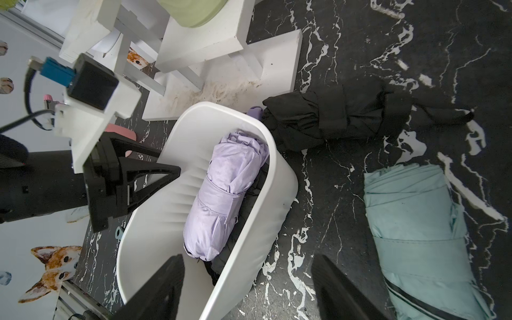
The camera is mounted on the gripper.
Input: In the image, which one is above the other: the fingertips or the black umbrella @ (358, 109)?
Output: The black umbrella @ (358, 109).
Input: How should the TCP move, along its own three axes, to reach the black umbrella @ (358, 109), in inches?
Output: 5 in right, 2 in up, 6 in forward.
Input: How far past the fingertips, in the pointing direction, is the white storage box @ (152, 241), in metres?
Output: Around 0.12 m.
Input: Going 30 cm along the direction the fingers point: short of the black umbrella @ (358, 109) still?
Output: No.
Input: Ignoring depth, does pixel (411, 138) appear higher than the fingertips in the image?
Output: Yes.
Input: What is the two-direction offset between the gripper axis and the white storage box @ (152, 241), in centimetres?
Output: 14 cm left, 13 cm down.
